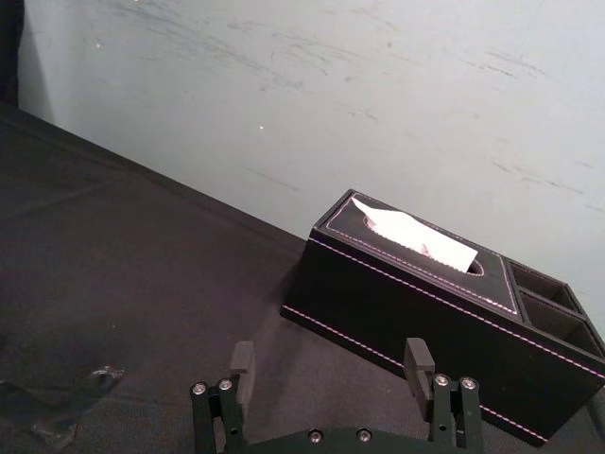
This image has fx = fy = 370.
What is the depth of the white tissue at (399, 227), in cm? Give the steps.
Physical span ≈ 10.9 cm
Edges: (357, 207), (472, 261)
Span in the image = √((472 - 357)² + (261 - 207)²) = 127 px
Depth = focal length × physical span / span in the image = 370 × 10.9 / 127 = 31.8 cm
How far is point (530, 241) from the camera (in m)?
0.625
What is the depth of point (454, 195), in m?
0.639
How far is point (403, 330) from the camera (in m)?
0.301
